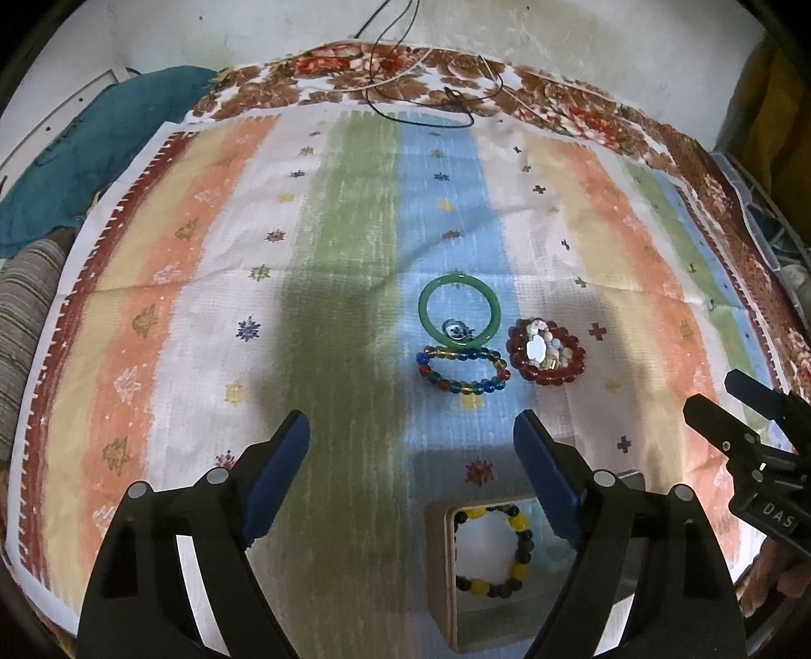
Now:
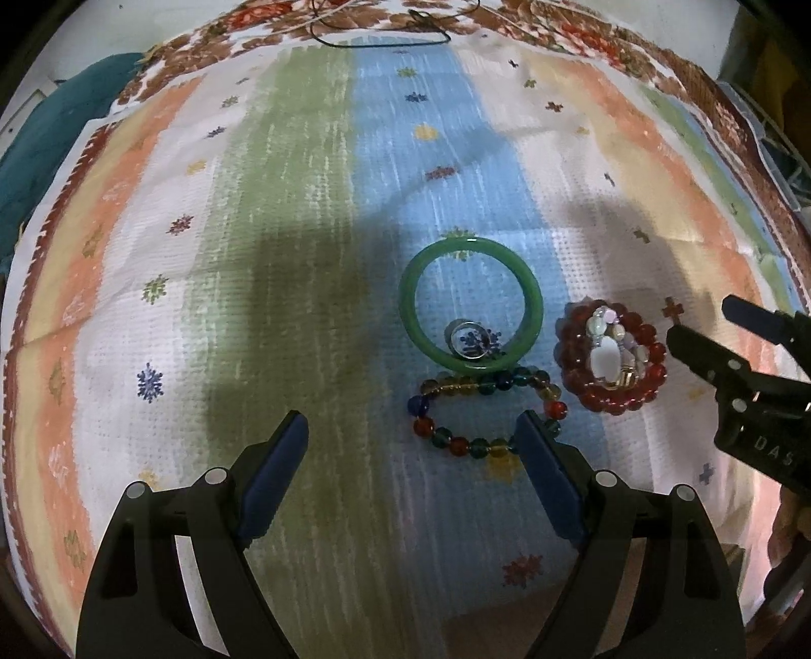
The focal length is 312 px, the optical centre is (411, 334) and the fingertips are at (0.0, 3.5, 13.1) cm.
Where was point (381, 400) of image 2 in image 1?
[403, 355]
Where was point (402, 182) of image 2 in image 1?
[426, 238]
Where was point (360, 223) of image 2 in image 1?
[399, 259]
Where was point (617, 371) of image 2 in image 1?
[543, 356]
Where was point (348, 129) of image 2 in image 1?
[395, 196]
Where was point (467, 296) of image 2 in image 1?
[457, 307]
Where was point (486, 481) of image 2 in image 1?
[458, 408]
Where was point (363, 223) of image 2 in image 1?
[401, 259]
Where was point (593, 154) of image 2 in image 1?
[557, 227]
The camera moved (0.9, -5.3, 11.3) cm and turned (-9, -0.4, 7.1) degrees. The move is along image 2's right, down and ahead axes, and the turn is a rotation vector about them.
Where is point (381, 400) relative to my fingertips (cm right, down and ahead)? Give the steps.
In image 1: (403, 355)
Lens distortion: small
With the camera's turn undone = (403, 355) rotated by (9, 0.4, -7.1) degrees = (405, 307)
Shift in y = 307 - 400 = -93 px
Pixels from centre = 307 - 334 = -27 px
Depth = (focal length · move down - pixels from centre · move ahead) / shift = (312 · (-5.3) - (-27) · 11.3) / (-93) = (-1653.6 - (-305.1)) / (-93) = -1348.5 / (-93) = 14.5 cm
Right of the camera = (x - centre x) · depth / focal length = (381 - 411) · 14.5 / 312 = -1.4 cm
Down from the camera = (y - centre y) · depth / focal length = (400 - 334) · 14.5 / 312 = 3.1 cm
Offset = (right, down, depth) - fingertips = (-1.4, 3.1, 14.5) - (0.0, 3.5, 13.1) = (-1.4, -0.4, 1.4) cm
If I closed now, would that point be between the fingertips? maybe
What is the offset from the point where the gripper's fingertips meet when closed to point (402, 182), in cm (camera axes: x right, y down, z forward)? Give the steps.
In image 1: (426, 238)
Lens distortion: too large to triangulate
Depth by eye ≈ 18.1 cm
Right of the camera ≈ -0.6 cm
Down from the camera ≈ -9.6 cm
Offset = (right, down, depth) - fingertips = (-0.6, -9.6, 18.1) - (0.0, 3.5, 13.1) = (-0.6, -13.1, 5.0) cm
If I closed now, would that point be between the fingertips? no
